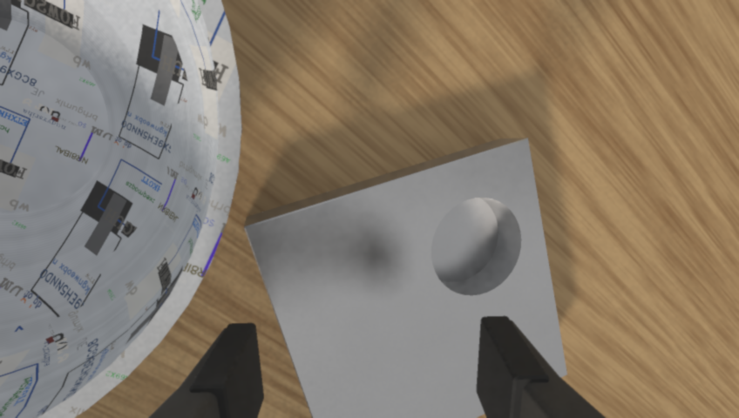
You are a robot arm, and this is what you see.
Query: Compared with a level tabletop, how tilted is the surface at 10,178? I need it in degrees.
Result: 0
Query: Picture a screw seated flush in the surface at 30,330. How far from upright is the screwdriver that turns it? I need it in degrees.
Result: 59
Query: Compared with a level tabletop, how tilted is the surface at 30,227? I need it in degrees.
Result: 35
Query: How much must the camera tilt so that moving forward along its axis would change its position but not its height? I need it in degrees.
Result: 72
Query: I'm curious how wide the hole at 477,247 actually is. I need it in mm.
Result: 40
